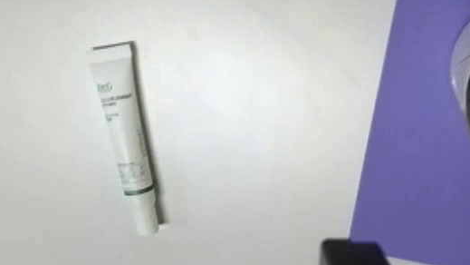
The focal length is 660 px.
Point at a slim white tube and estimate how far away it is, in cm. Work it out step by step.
Pixel: (111, 59)
Edges: (109, 45), (139, 234)
Span in pixels = sqrt((139 - 109)^2 + (234 - 45)^2) = 191 px
Actual span ≈ 14.3 cm
Distance = focal length * actual span / span in pixels = 660 * 14.3 / 191 = 49.4 cm
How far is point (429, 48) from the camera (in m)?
0.438
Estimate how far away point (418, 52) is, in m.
0.441
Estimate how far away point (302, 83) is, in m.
0.466
